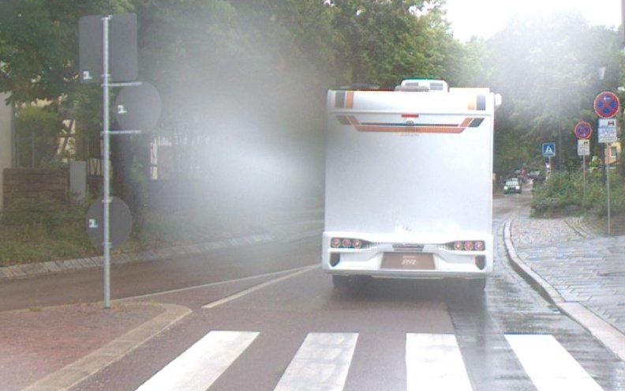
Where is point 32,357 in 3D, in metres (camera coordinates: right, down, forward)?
(-2.45, 1.36, 11.55)

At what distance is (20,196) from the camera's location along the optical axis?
38.3 metres

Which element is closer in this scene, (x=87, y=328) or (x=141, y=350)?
(x=141, y=350)

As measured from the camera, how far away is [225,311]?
15.6 m

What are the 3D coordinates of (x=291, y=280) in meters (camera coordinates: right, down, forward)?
(-0.30, 1.23, 19.40)

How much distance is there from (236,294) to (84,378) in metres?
7.45

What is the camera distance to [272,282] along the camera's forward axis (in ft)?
63.8

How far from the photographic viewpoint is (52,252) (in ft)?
79.5

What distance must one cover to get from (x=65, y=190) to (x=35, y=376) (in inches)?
1174

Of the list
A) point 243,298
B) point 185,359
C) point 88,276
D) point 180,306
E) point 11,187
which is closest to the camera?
point 185,359

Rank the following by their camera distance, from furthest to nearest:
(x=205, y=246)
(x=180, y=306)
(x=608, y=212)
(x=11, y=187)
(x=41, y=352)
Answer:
(x=11, y=187) → (x=608, y=212) → (x=205, y=246) → (x=180, y=306) → (x=41, y=352)

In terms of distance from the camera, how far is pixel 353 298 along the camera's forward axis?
16.3 m

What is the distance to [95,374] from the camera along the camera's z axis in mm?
10275

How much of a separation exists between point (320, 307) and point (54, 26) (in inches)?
334

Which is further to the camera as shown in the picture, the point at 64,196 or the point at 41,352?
the point at 64,196

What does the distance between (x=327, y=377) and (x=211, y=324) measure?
4.16m

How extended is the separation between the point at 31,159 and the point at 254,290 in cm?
2255

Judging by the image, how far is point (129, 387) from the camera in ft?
31.5

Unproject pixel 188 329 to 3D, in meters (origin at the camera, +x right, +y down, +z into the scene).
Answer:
(-1.28, 1.33, 13.45)

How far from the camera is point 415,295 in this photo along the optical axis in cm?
1626

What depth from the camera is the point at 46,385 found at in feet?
31.2

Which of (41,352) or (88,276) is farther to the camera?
(88,276)

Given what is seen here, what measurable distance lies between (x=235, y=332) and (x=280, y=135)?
148 feet
